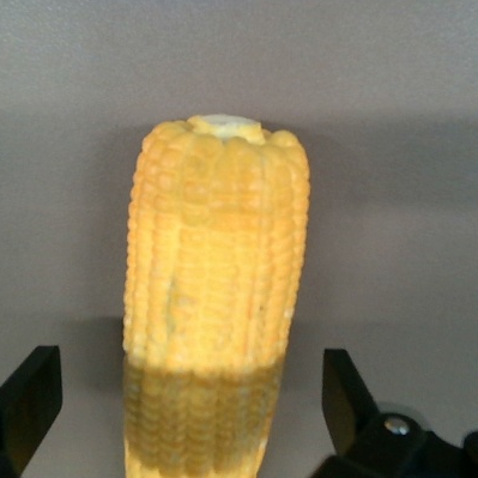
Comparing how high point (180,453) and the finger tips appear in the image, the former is lower.
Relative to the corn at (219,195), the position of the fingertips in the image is lower.
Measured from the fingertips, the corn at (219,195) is 0.08 meters away.
